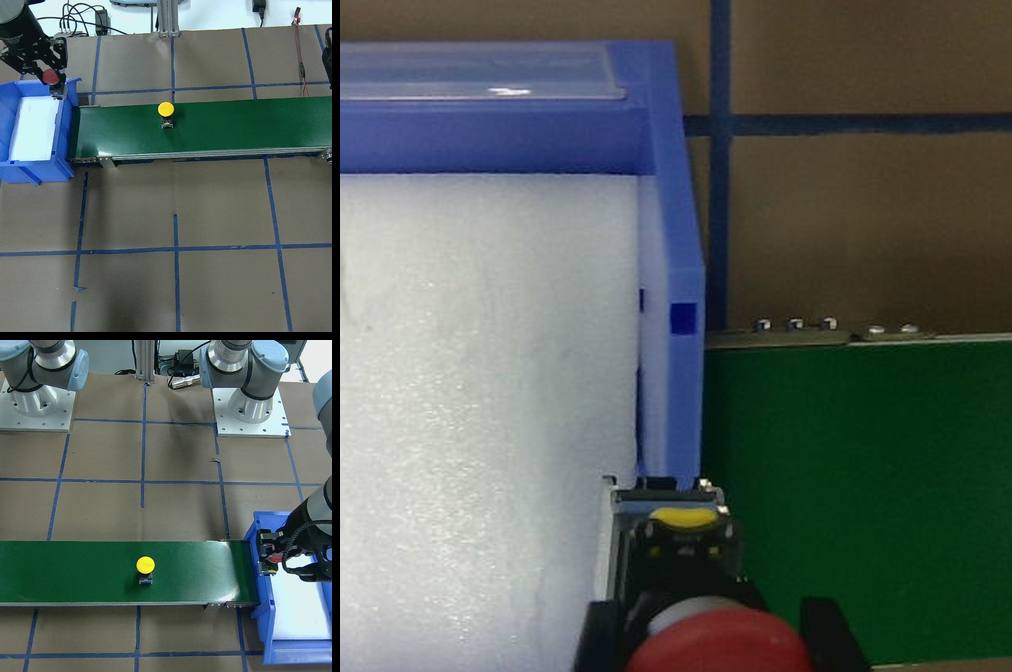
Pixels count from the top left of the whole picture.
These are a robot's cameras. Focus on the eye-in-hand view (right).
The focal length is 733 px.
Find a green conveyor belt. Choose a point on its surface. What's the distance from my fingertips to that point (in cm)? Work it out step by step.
Where the fingertips would meet: at (708, 644), depth ≈ 16.0 cm
Green conveyor belt: at (932, 492), depth ≈ 32.4 cm
Forward = object depth - fingertip depth = 32.4 - 16.0 = 16.4 cm
Right of the fingertips ≈ 11.2 cm
Down from the fingertips ≈ -0.9 cm
Straight-line distance = √(forward² + right² + down²) = √(16.4² + 11.2² + (-0.9)²) = 19.9 cm
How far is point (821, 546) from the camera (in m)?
0.32
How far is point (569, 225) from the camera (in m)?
0.33
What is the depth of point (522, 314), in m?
0.33
